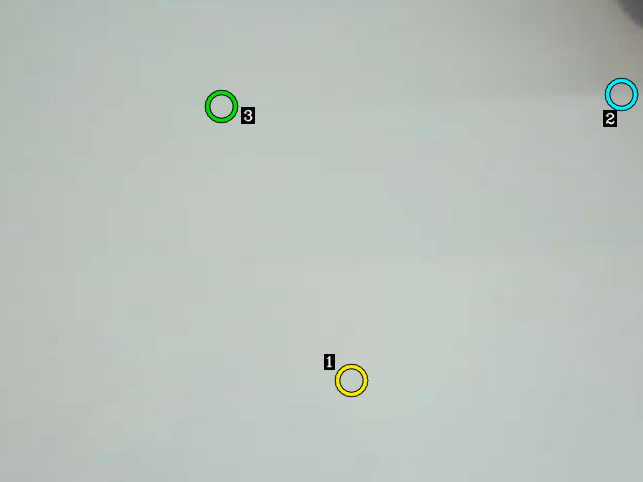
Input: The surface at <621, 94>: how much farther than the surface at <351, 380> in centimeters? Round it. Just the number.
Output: 16
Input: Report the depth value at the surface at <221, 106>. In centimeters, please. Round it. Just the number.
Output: 46
